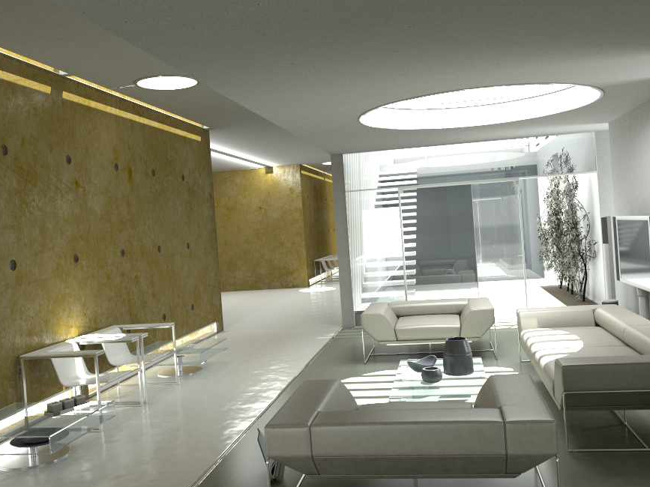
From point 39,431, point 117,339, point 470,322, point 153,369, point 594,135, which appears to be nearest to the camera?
point 39,431

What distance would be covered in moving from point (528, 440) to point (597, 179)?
7.29 meters

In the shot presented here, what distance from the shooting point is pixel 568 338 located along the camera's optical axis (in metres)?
6.01

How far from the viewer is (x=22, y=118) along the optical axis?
6017mm

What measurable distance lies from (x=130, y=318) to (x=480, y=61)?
507cm

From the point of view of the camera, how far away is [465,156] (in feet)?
32.7

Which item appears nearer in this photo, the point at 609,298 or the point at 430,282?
the point at 609,298

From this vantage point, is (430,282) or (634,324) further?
(430,282)

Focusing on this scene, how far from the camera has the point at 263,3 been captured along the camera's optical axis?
10.6 ft

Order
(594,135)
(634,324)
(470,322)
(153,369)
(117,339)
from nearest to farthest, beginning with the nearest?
(634,324)
(117,339)
(470,322)
(153,369)
(594,135)

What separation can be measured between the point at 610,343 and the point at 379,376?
2.30m

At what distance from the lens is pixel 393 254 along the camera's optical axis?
10.2 m

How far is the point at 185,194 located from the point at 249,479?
19.9 ft

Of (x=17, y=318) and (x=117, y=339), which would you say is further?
(x=117, y=339)

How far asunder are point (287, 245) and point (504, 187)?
8.84m

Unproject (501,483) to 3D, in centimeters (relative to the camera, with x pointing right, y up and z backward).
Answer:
(105, -142, -395)

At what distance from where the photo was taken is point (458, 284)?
32.8 feet

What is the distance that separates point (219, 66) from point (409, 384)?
3.05 m

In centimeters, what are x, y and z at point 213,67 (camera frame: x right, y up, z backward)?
(-74, 117, -439)

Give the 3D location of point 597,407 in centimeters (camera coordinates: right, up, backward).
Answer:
(184, -111, -450)

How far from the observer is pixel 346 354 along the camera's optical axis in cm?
819

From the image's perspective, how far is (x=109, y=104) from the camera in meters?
7.64

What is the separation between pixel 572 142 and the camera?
31.8 ft
